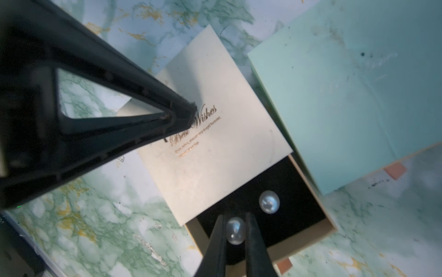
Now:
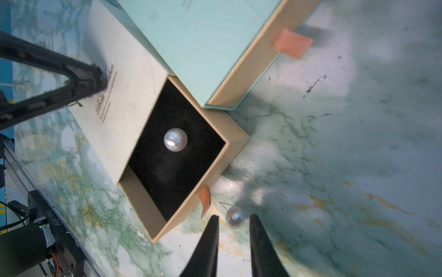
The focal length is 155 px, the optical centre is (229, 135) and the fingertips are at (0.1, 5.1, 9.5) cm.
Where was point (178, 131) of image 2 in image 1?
[275, 197]
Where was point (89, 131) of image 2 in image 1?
[150, 158]
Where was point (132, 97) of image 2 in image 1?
[236, 153]
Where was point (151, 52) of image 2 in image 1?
[277, 125]
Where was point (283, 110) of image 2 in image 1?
[350, 192]
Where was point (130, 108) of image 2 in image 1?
[230, 161]
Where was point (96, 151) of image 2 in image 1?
[157, 181]
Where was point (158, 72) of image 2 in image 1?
[281, 147]
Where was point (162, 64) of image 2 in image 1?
[288, 142]
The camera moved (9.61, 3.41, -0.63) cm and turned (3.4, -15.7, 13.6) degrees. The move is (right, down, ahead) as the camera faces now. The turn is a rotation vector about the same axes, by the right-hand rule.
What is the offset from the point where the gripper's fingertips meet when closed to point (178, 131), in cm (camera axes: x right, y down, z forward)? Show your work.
Match in image 1: (275, 197)
Lens distortion: small
Corrected for the turn = (275, 197) rotated by (-3.4, 15.7, -13.6) degrees = (346, 198)
Disparity in x = 346 - 178 = 168 px
Pixels from centre = 346 - 229 = 117 px
Depth = (focal length · move right - pixels from centre · move ahead) / disparity = (155 · 9.61 - 117 · (-0.63)) / 168 = (1489.55 - (-73.71)) / 168 = 1563.26 / 168 = 9.3 cm
Right of the camera = (x - centre x) · depth / focal length = (178 - 229) · 9.3 / 155 = -3.1 cm
Down from the camera = (y - centre y) · depth / focal length = (131 - 135) · 9.3 / 155 = -0.2 cm
From the fingertips = (right, down, depth) - fingertips = (-3.1, -0.2, 9.3) - (0.1, 5.1, 9.5) = (-3.2, -5.3, -0.2) cm
Between the fingers? no
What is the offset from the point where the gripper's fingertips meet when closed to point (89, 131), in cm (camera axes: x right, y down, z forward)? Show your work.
Match in image 1: (150, 158)
Lens distortion: small
Corrected for the turn = (150, 158) rotated by (-3.4, 15.7, -13.6) degrees = (205, 177)
Disparity in x = 205 - 89 = 116 px
Pixels from centre = 205 - 229 = -24 px
Depth = (focal length · move right - pixels from centre · move ahead) / disparity = (155 · 9.61 - (-24) · (-0.63)) / 116 = (1489.55 - 15.12) / 116 = 1474.43 / 116 = 12.7 cm
Right of the camera = (x - centre x) · depth / focal length = (89 - 229) · 12.7 / 155 = -11.5 cm
Down from the camera = (y - centre y) · depth / focal length = (131 - 135) · 12.7 / 155 = -0.3 cm
From the fingertips = (right, down, depth) - fingertips = (-11.5, -0.3, 12.7) - (0.1, 5.1, 9.5) = (-11.6, -5.4, 3.2) cm
Between the fingers? no
